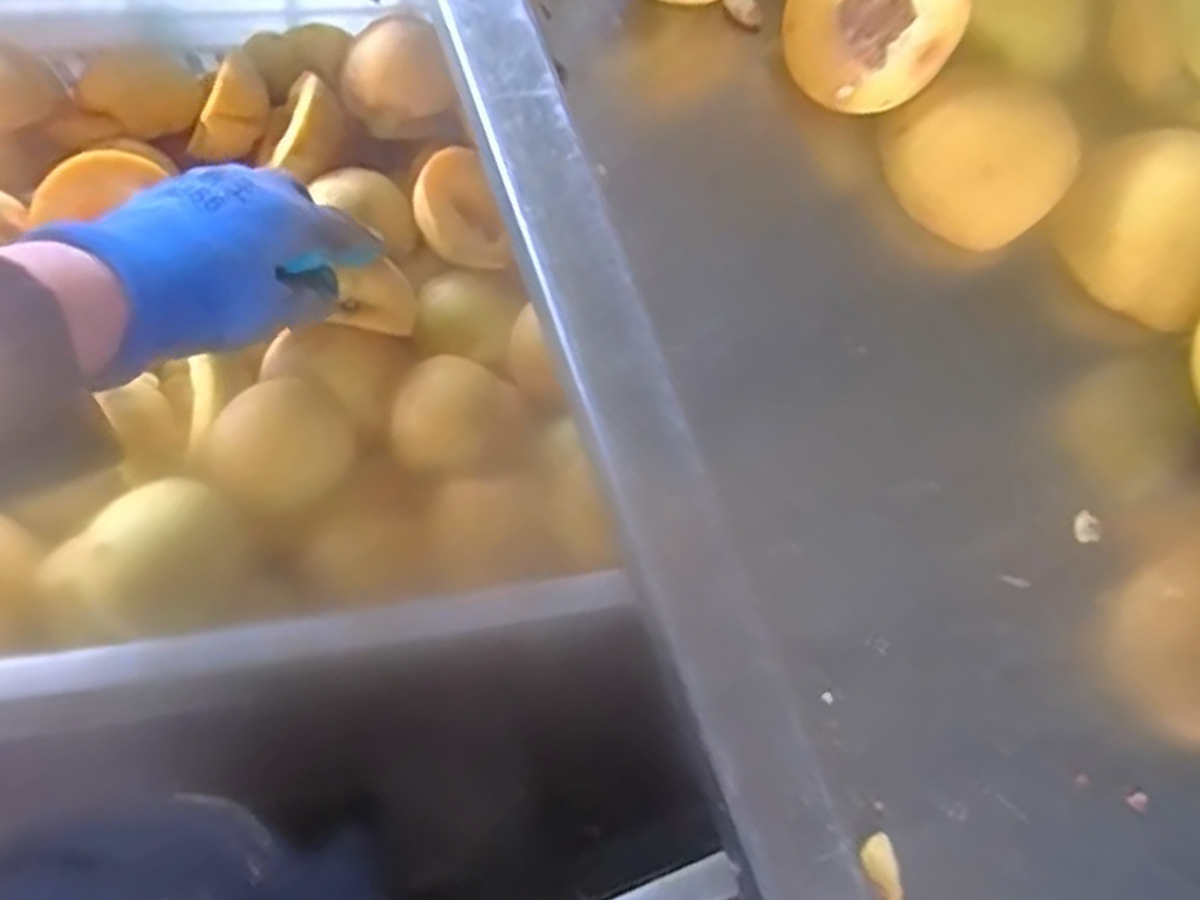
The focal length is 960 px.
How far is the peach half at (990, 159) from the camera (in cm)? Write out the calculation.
Opposite edges: (903, 210), (1056, 98)
Physical span ≈ 6.5 cm
Span in the image = sqrt((1056 - 903)^2 + (210 - 98)^2) = 190 px
Depth = focal length * physical span / span in the image = 960 * 6.5 / 190 = 32.8 cm
